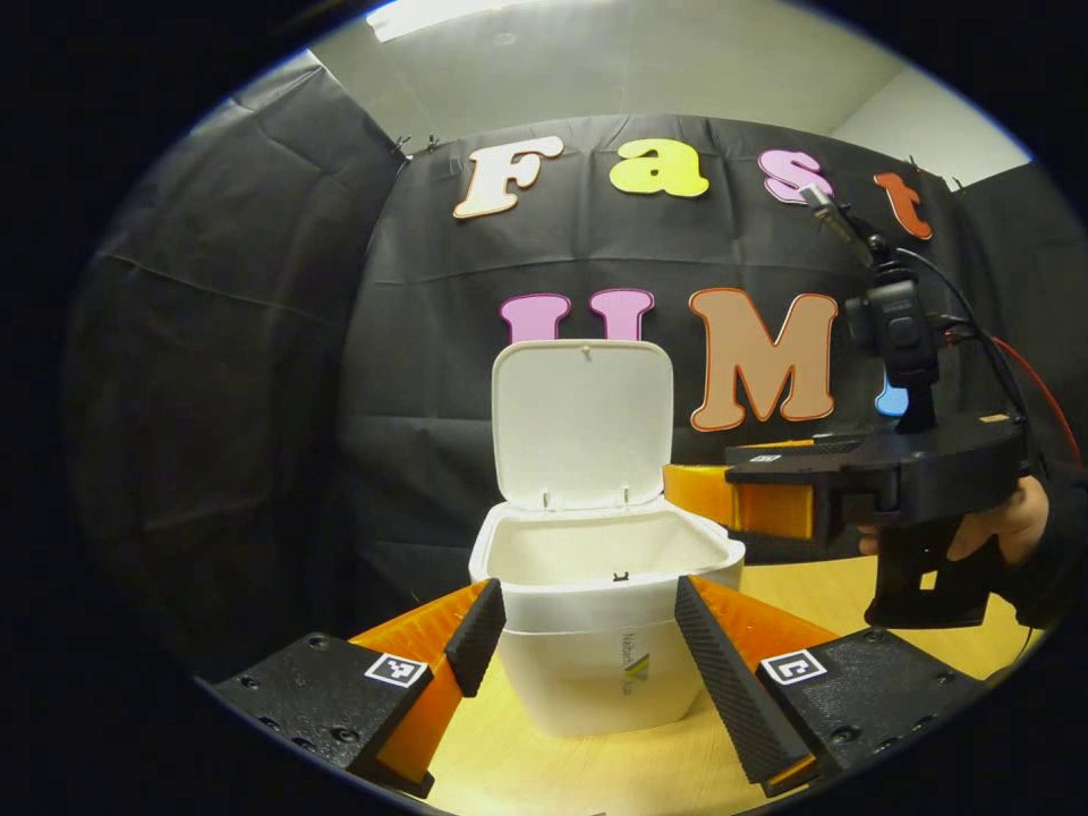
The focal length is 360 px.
Input: the bin lid located at 579,389 how wide
Use meters.
Output: 0.187 m
